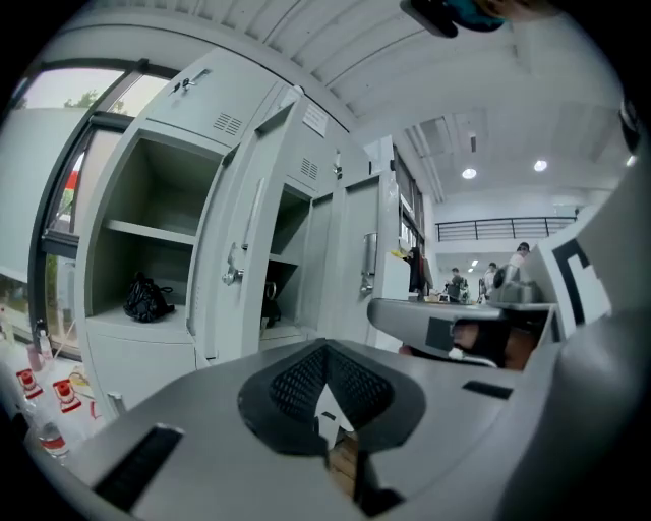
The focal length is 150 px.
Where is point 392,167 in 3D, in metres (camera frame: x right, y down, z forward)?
(1.113, -1.589, 2.200)

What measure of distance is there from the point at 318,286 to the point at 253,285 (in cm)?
29.7

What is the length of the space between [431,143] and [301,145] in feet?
16.99

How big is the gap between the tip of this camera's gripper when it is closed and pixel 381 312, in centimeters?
4.2

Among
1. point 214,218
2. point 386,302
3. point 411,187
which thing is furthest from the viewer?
point 411,187

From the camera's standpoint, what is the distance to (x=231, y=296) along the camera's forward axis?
6.72 inches

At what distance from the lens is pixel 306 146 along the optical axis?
1.578ft

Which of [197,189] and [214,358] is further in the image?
[197,189]

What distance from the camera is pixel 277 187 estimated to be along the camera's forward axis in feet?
0.51

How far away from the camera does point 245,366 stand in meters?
0.06

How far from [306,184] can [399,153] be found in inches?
195.55

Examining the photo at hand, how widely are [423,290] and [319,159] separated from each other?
90.27 inches

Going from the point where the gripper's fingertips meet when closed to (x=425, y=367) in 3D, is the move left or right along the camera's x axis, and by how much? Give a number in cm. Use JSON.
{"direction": "right", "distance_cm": 3.9}

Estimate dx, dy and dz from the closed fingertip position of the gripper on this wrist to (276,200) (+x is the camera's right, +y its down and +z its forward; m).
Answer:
(-0.061, -0.120, 0.045)

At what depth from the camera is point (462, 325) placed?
7.2 centimetres

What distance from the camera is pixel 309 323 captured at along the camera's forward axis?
1.399 feet

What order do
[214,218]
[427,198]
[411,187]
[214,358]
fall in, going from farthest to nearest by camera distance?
[427,198] > [411,187] > [214,218] > [214,358]

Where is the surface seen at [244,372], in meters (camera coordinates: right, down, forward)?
(-0.038, 0.052, 0.059)

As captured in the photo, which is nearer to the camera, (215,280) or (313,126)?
(215,280)

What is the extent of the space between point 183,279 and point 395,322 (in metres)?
0.76

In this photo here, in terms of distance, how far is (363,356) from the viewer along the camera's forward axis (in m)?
0.08

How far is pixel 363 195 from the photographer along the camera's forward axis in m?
0.37

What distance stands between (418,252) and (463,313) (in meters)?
2.46

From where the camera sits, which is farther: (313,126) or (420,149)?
(420,149)

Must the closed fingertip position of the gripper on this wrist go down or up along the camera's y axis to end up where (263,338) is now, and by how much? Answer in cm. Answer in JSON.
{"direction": "down", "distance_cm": 15.3}

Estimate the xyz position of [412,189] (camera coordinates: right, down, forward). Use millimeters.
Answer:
(2876, -2411, 4395)

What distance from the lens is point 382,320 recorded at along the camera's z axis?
11.7cm
